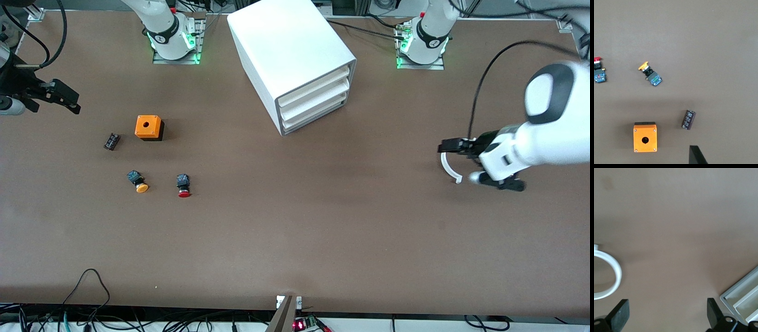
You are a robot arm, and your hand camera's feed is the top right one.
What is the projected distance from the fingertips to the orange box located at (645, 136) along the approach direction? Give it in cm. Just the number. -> 35.3
